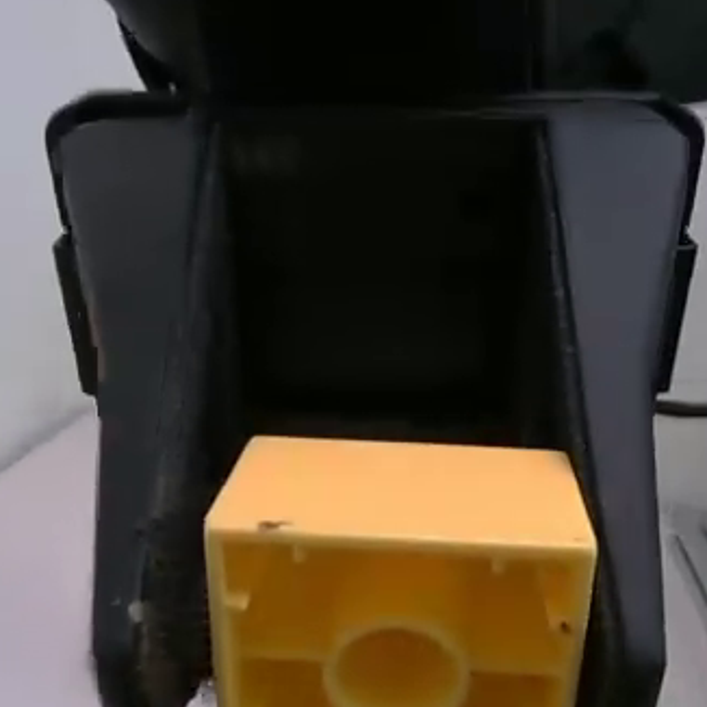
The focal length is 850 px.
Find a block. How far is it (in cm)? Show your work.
Location: (402, 586)
Edge pixels: (218, 681), (573, 698)
Apparent size = √((573 − 218)² + (698 − 681)²) = 355 px
Physical size ≈ 3.1 cm
Distance = focal length × physical size ÷ apparent size = 850 × 3.1 ÷ 355 = 7.4 cm
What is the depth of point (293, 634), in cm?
7.2
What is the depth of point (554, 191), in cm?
10.3
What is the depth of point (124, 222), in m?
0.10
